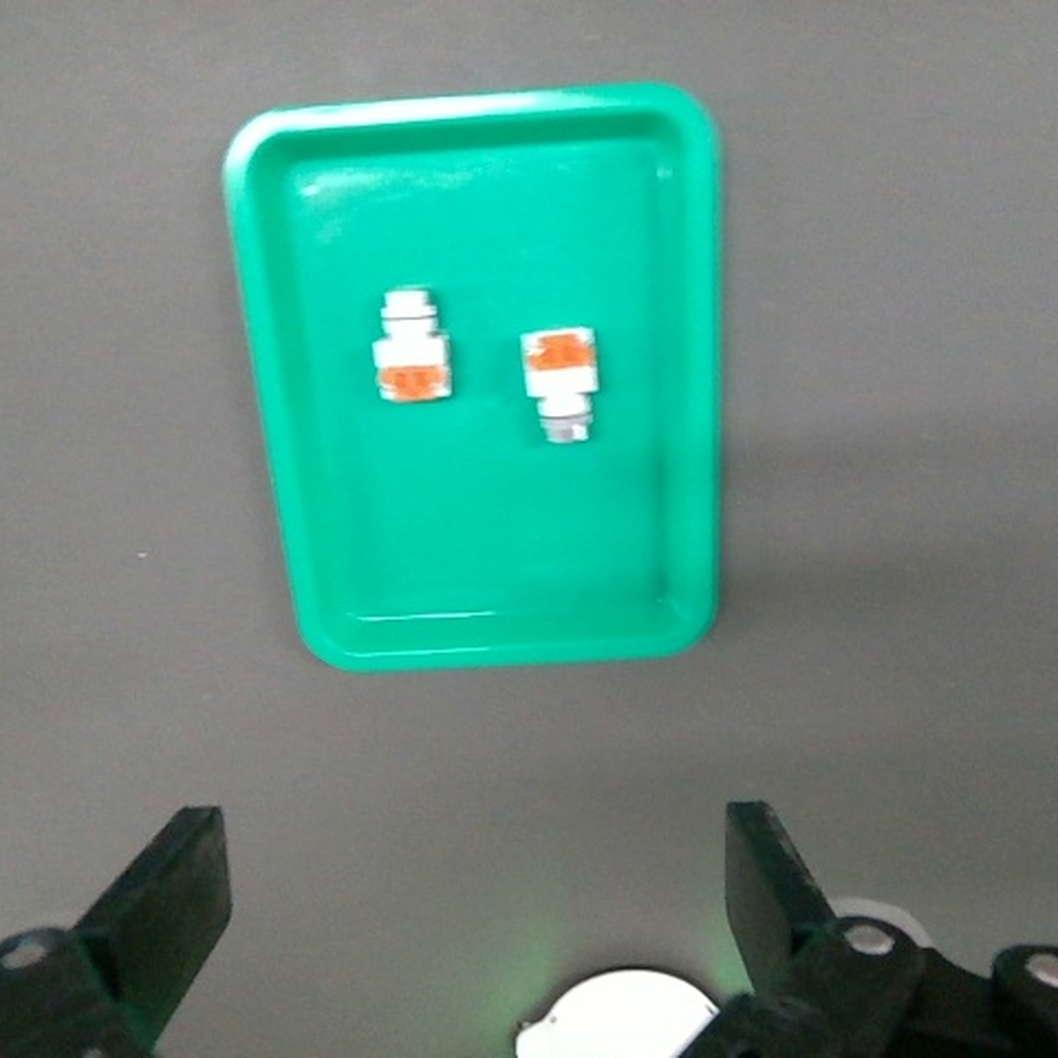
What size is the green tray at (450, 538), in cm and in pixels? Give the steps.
Actual span ≈ 33.1 cm
Opposite edges: (467, 98), (500, 661)
Apparent span = sqrt((500 - 467)^2 + (661 - 98)^2) = 564 px
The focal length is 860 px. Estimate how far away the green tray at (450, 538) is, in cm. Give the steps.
Depth = focal length * actual span / apparent span = 860 * 33.1 / 564 = 50.5 cm
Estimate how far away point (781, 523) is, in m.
0.548
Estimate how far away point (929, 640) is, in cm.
57.4
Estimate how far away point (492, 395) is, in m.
0.523
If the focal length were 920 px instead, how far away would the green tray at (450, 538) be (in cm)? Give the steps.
Depth = focal length * actual span / apparent span = 920 * 33.1 / 564 = 54.0 cm
